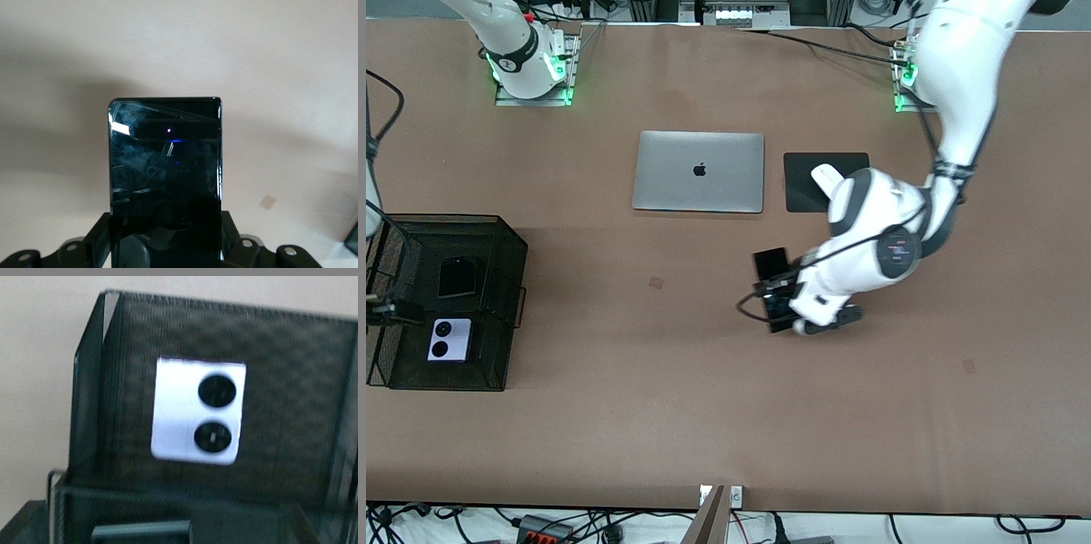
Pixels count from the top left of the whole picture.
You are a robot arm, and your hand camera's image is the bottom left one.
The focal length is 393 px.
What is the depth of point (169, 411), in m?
0.327
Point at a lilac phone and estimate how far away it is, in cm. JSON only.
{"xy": [199, 411], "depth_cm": 32.6}
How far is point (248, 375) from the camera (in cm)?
40.3
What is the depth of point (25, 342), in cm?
40.1
